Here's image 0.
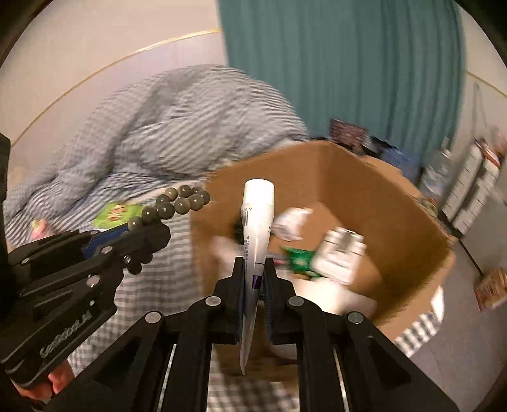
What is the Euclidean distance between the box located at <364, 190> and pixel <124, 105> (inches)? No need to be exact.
24
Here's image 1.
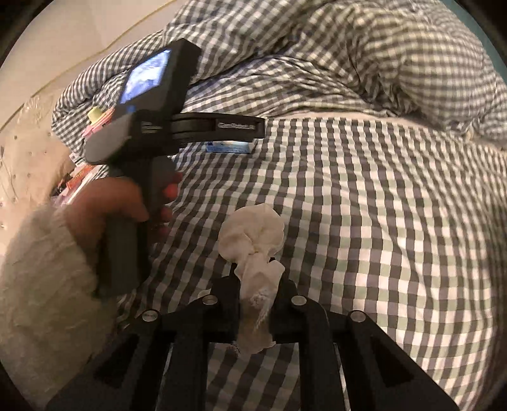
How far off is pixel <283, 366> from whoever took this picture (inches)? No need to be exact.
4
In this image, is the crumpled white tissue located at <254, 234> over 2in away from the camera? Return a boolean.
true
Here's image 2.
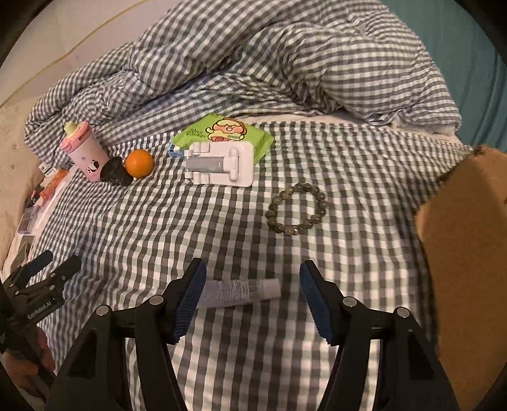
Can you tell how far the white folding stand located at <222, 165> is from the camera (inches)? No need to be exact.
10
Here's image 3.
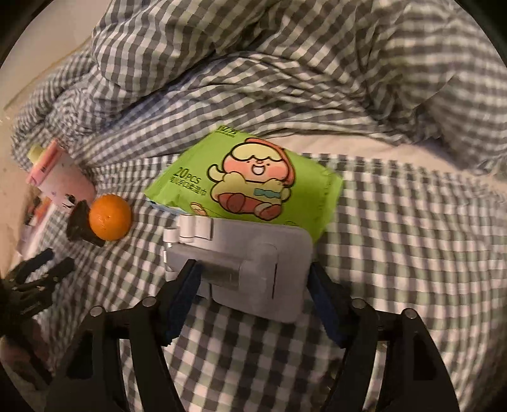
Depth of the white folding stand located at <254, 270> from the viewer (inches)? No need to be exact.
4
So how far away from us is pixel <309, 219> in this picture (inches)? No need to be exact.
5
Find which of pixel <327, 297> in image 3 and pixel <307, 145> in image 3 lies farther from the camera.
pixel <307, 145> in image 3
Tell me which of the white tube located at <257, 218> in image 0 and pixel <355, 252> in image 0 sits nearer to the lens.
white tube located at <257, 218> in image 0
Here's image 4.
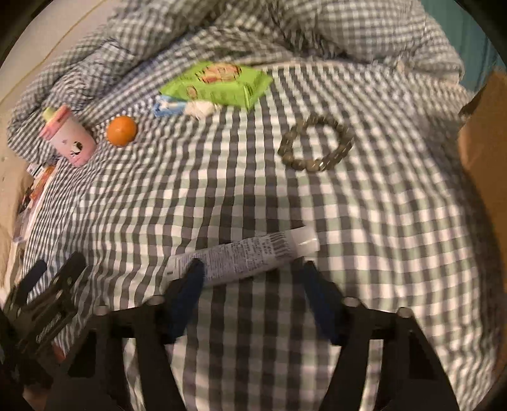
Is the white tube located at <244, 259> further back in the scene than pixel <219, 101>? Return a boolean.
false
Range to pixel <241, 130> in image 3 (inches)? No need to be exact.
9
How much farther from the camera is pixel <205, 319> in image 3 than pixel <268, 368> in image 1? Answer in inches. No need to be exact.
1
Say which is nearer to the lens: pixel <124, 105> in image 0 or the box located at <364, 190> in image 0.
box located at <364, 190> in image 0
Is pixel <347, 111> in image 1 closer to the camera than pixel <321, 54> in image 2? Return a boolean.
false
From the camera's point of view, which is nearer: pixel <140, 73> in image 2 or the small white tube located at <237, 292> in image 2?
small white tube located at <237, 292> in image 2
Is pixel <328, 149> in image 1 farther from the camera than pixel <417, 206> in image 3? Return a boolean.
true
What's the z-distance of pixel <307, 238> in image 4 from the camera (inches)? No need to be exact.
5
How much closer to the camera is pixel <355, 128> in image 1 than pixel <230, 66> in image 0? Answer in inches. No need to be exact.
33
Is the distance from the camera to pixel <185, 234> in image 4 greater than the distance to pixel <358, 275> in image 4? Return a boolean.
true
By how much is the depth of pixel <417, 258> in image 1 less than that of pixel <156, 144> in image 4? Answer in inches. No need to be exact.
5
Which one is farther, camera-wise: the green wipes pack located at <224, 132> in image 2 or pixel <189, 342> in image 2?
green wipes pack located at <224, 132> in image 2
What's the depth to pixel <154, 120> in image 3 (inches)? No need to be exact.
9
